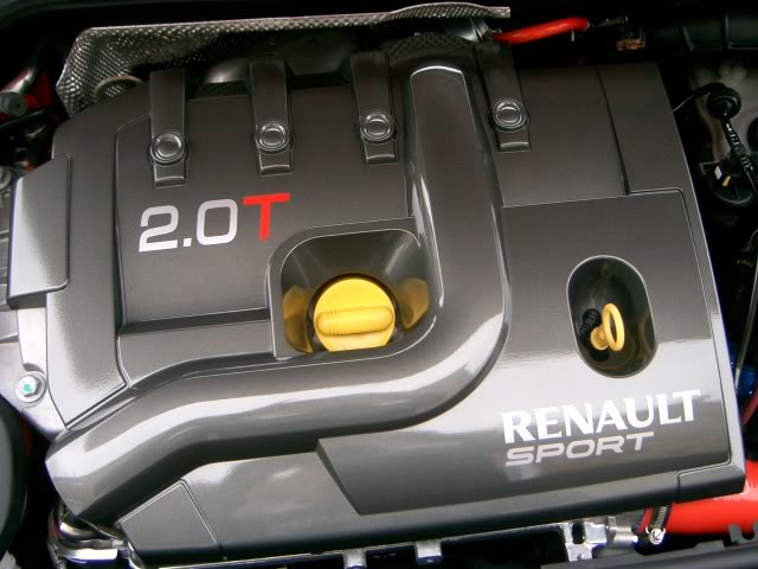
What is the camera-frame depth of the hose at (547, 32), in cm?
75.0
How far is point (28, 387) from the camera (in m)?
0.634
